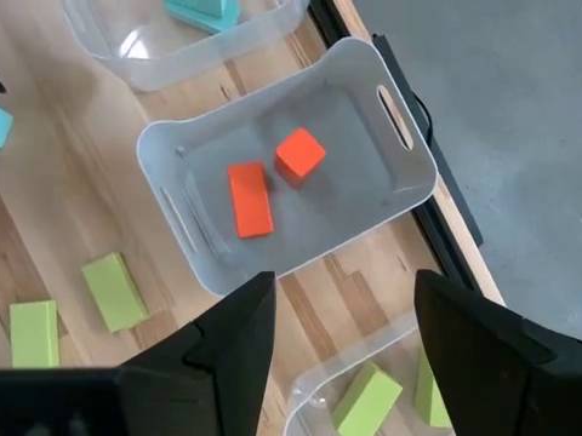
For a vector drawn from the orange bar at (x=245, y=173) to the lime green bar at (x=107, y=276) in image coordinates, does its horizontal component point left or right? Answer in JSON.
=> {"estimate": "left"}
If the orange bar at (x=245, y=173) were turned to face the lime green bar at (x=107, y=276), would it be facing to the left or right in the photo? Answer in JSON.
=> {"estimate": "left"}
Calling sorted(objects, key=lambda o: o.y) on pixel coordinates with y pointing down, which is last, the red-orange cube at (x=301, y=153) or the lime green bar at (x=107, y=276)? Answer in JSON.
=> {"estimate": "the lime green bar"}
